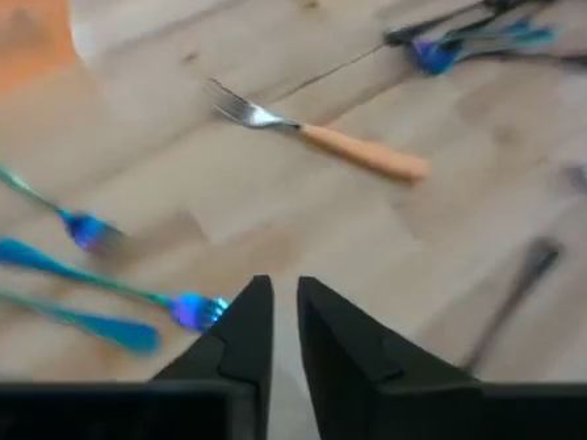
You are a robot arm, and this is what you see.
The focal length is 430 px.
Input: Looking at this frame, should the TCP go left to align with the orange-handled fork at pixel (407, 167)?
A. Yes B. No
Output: B
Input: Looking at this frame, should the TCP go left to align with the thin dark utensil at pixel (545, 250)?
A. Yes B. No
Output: B
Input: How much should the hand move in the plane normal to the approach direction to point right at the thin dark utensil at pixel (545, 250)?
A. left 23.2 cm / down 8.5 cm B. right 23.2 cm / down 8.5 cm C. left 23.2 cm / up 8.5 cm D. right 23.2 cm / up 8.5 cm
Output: B
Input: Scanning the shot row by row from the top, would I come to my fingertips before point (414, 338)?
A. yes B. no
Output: A
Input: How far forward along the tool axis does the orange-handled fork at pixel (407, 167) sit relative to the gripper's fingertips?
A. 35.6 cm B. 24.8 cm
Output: B
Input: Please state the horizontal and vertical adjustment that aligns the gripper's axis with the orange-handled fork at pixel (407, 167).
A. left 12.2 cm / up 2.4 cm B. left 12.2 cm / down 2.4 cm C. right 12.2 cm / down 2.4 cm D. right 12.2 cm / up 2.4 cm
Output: C
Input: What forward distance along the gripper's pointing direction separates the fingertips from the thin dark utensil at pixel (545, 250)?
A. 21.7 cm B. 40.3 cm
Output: A
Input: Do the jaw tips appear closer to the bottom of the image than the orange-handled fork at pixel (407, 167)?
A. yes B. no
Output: A
